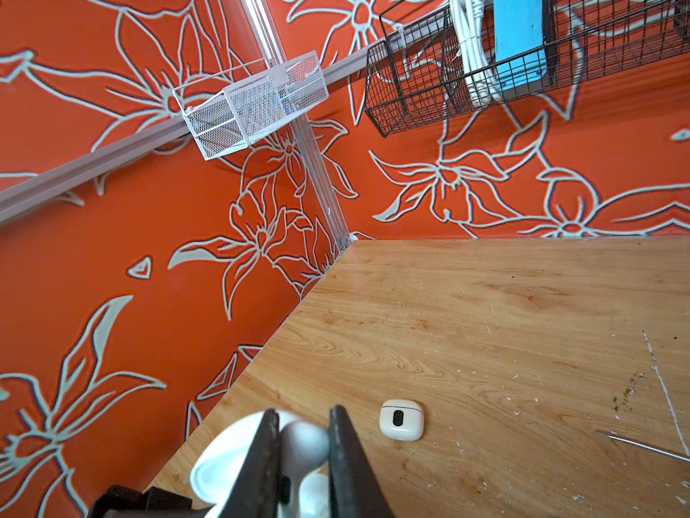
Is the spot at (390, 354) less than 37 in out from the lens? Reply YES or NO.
YES
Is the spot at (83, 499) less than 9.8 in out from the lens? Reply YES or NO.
NO
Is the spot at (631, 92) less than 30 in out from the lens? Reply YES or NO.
YES
